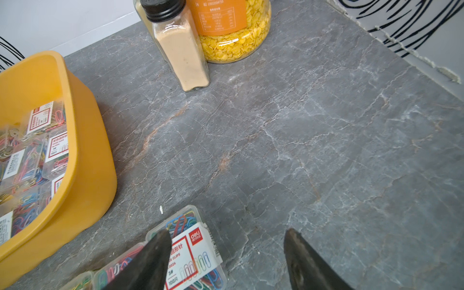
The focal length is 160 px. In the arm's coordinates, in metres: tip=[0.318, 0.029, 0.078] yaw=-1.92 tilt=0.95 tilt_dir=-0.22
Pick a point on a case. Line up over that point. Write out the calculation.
Case: at (198, 250)
Spot straight below the gripper: (240, 236)
Gap right in the picture ≈ -0.033 m
Gap up in the picture ≈ -0.011 m
Picture right, in the arm's axes = (cos(yaw), sin(yaw)) = (cos(-1.92), sin(-1.92)) = (-0.342, -0.940)
Picture up, in the arm's axes = (-sin(yaw), cos(yaw)) = (0.940, -0.342)
Move = gap right × picture right + gap up × picture up = -0.033 × (-0.342, -0.940) + (-0.011) × (0.940, -0.342) = (0.001, 0.035) m
Target = tip + move = (0.318, 0.029) + (0.001, 0.035) = (0.319, 0.064) m
Length of the move = √(0.001² + 0.035²) = 0.035 m
Lined up before moving (within 0.02 m)? 0.035 ≥ 0.02, so no
